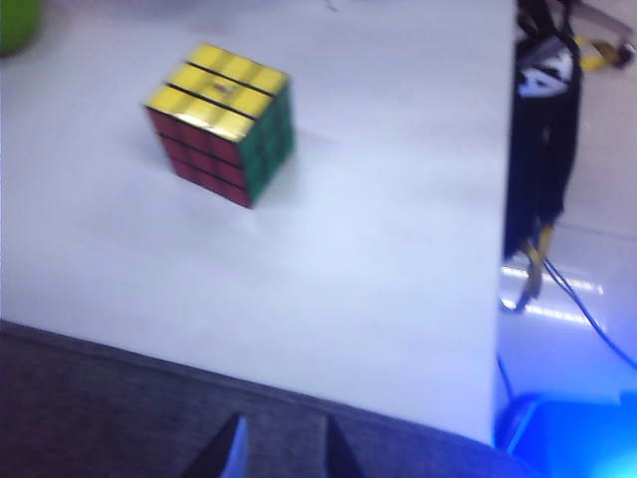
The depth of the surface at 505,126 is 0.310 m.
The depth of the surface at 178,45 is 0.344 m.
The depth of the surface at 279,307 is 0.242 m.
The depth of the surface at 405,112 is 0.315 m.
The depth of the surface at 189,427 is 0.192 m.
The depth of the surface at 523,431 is 0.906 m.
